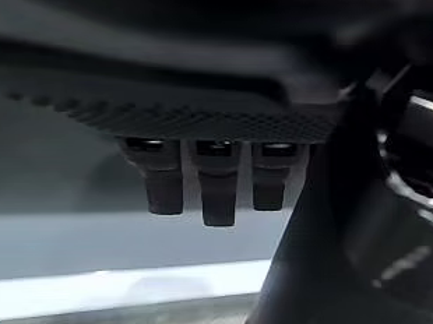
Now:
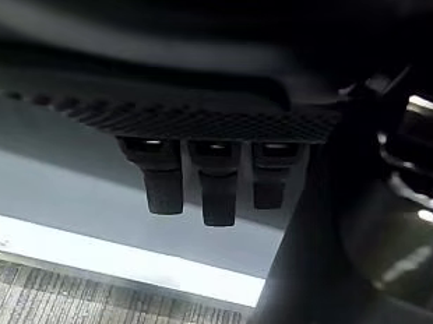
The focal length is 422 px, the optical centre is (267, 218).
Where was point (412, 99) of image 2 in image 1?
on the gripper
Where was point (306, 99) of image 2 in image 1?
on the gripper
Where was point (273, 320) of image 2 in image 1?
on the gripper
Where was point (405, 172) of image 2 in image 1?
on the gripper
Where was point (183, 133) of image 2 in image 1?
on the gripper
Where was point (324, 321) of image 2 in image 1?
on the gripper
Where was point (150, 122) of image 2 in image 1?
on the gripper
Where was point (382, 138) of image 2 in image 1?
on the gripper
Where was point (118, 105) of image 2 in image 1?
on the gripper
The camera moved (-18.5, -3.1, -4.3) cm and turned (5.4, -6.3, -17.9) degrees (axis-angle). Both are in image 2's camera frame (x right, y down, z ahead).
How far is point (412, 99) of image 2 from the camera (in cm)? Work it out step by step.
Same point in image 1: it moves with the camera, so can't triangulate
Depth by eye ≈ 5.7 cm
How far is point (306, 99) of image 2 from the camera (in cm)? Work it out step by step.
Same point in image 1: it moves with the camera, so can't triangulate
Depth by eye ≈ 6.3 cm
